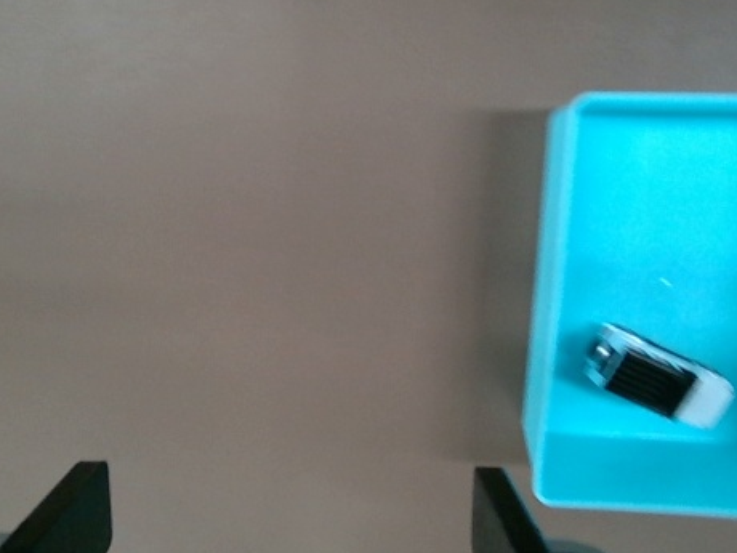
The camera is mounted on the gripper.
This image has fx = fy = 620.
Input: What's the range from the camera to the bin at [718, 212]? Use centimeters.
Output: The camera is 51.0 cm from the bin at [718, 212].
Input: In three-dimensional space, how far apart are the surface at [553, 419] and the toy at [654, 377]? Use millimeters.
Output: It comes to 96 mm.
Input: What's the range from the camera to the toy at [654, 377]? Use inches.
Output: 19.4 in, roughly.
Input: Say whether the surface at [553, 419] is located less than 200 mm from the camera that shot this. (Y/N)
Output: N.
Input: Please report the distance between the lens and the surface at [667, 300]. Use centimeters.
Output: Roughly 52.7 cm from the viewpoint.
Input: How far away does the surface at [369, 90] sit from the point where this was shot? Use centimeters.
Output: Depth: 49.0 cm.
